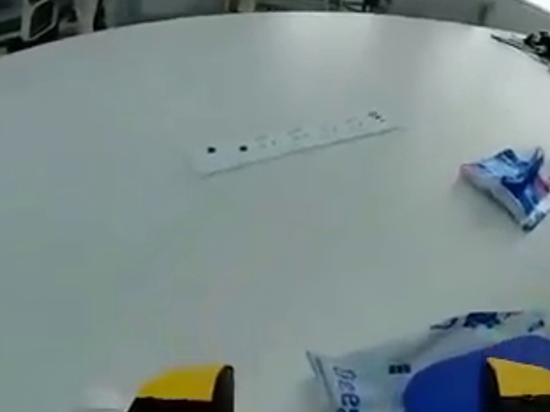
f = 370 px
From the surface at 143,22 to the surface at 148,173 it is 121 cm.
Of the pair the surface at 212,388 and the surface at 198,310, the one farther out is the surface at 198,310.
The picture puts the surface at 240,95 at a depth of 49 cm.
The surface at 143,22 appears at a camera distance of 127 cm.
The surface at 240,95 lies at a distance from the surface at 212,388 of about 45 cm.
